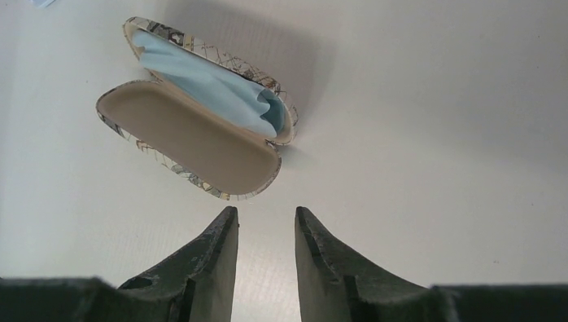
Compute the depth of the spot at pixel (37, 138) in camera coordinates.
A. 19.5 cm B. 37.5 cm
B
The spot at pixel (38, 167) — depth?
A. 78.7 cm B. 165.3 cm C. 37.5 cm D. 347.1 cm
C
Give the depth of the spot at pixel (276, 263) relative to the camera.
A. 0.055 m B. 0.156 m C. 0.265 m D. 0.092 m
C
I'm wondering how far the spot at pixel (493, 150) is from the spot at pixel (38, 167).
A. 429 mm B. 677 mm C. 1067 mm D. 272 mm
A
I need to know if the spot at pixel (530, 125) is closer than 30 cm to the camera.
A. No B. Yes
B
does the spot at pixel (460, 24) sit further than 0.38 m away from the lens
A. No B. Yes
A
